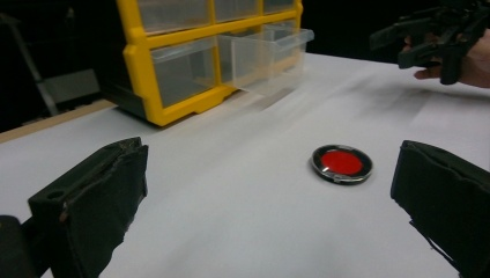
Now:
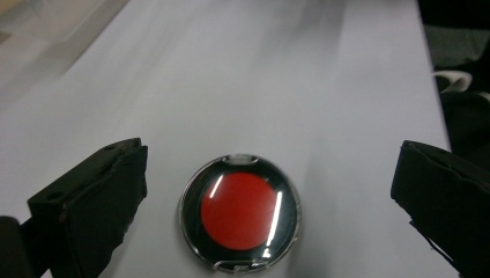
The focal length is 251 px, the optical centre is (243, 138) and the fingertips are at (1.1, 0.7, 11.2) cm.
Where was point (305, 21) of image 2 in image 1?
[397, 102]
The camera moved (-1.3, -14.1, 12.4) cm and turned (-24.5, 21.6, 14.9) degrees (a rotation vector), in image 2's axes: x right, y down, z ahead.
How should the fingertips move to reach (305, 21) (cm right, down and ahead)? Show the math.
Same point in image 1: (397, 102)
Lens distortion: small
With the camera's turn undone = (397, 102) rotated by (24.5, -21.6, -14.9) degrees = (275, -38)
Disparity in y = -38 - 21 = -59 px
Pixels from centre = -38 - 138 = -176 px
Depth = (focal length * move down - pixels from centre * move ahead) / disparity = (251 * (-14.1) - (-176) * 12.4) / (-59) = (-3539.1 - (-2182.4)) / (-59) = -1356.7 / (-59) = 23.0 cm
Right of the camera = (x - centre x) * depth / focal length = (305 - 243) * 23.0 / 251 = 5.7 cm
Down from the camera = (y - centre y) * depth / focal length = (21 - 138) * 23.0 / 251 = -10.7 cm
From the fingertips = (right, down, depth) - fingertips = (5.7, -10.7, 23.0) - (1.1, 0.7, 11.2) = (4.6, -11.4, 11.8) cm
Between the fingers? no
